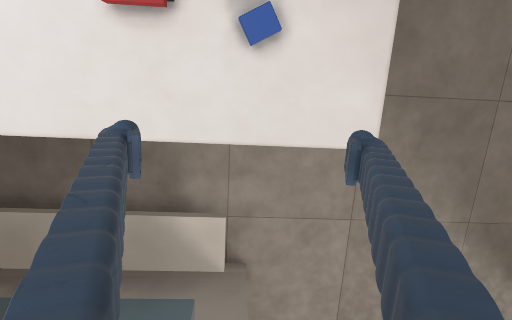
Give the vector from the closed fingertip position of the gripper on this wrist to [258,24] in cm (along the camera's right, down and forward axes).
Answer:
(1.4, -22.0, 23.1)

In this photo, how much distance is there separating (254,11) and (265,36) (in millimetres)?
43

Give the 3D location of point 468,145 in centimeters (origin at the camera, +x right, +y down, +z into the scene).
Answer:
(98.6, -6.7, 146.1)

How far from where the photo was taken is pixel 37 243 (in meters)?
1.250

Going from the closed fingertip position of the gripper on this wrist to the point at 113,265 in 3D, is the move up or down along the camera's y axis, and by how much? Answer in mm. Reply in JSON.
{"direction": "down", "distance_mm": 43}

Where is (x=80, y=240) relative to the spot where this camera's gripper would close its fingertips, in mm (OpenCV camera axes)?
(-45, 36, -203)

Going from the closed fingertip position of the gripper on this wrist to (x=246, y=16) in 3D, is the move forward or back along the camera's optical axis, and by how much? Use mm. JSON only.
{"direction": "forward", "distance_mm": 227}

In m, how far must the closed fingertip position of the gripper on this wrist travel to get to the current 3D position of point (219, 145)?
1.114

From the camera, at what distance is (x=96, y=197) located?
0.436 feet

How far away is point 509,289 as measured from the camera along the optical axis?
1.687 metres

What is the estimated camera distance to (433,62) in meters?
1.355

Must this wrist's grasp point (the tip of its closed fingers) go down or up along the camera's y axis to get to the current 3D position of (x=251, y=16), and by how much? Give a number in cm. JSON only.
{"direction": "up", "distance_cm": 23.1}

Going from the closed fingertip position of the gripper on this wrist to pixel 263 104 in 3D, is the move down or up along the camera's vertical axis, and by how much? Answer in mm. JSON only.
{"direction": "up", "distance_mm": 95}

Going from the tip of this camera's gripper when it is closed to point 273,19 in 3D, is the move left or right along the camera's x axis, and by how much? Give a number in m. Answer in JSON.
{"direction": "right", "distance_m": 0.040}

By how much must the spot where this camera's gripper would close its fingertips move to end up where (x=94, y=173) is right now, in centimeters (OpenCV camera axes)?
(-7.4, 1.7, -13.9)

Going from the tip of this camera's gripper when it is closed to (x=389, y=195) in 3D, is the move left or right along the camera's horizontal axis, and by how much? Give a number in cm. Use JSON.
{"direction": "right", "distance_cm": 7.6}

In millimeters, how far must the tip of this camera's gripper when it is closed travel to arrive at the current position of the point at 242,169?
1139

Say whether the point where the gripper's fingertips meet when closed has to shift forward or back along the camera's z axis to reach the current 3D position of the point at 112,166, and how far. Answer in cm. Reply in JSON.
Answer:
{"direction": "back", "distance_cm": 12.7}

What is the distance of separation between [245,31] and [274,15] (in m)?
0.055

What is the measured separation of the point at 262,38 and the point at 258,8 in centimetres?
4.8
